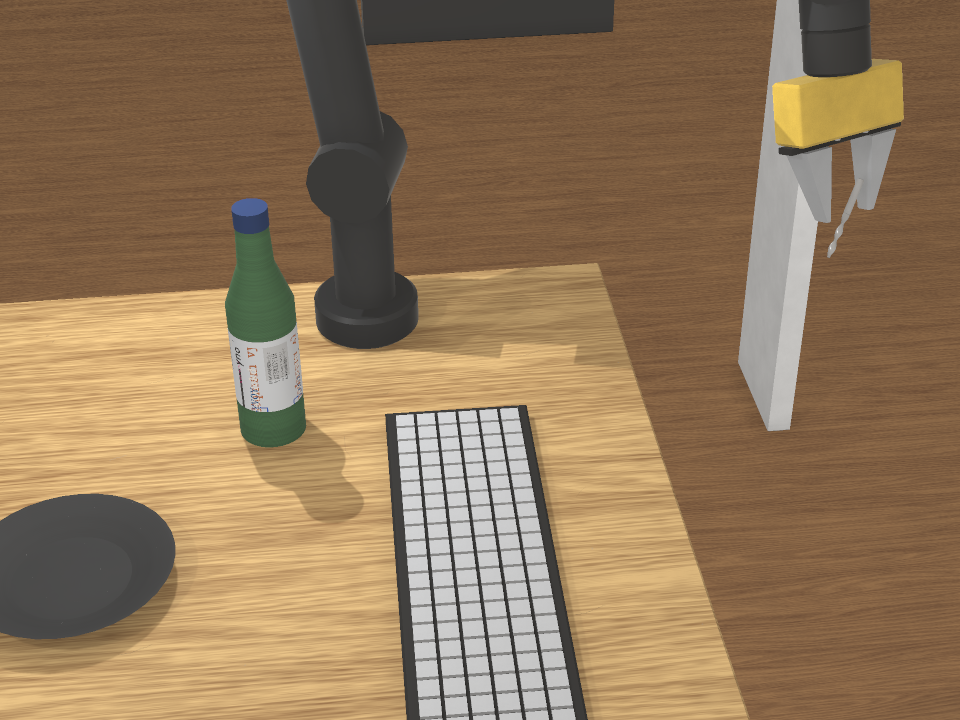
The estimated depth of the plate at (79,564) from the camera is 1.27 m.
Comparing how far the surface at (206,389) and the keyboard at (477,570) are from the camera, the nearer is the keyboard at (477,570).
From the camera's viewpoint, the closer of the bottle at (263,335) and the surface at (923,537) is the bottle at (263,335).
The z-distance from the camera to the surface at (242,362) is 1.35 m.
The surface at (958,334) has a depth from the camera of 3.14 m.
